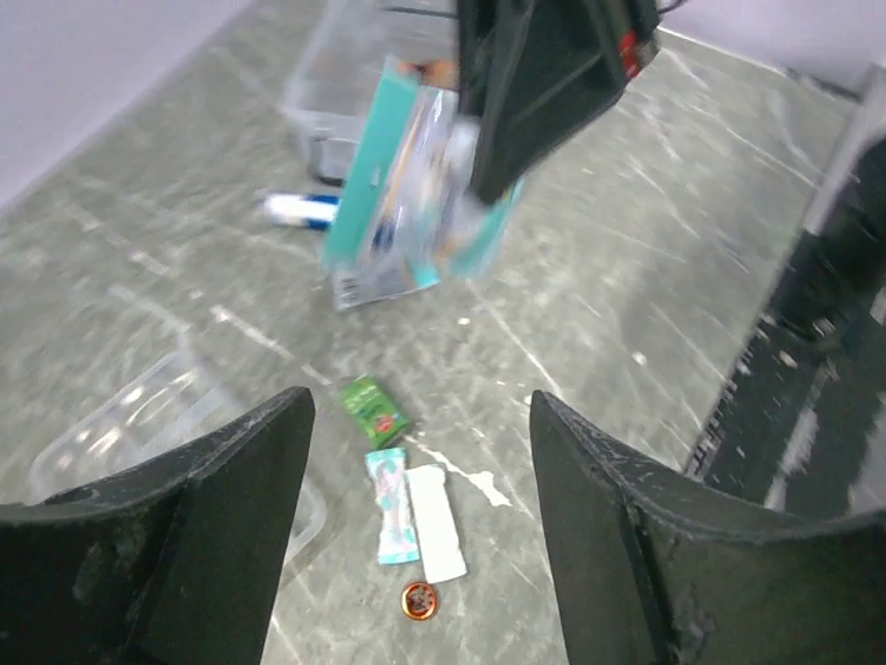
how far is the green packet at column 382, row 421 in front of gripper along the direction its pointing
No need to be exact. Tell me briefly.

6 in.

Is the separation between the small copper-coloured round cap at column 420, row 596 and the tool tip below 20 in? Yes or no?

Yes

Sideways adjustment for the green packet at column 382, row 421? No need to be exact. Tell me briefly.

Probably 2 in to the left.

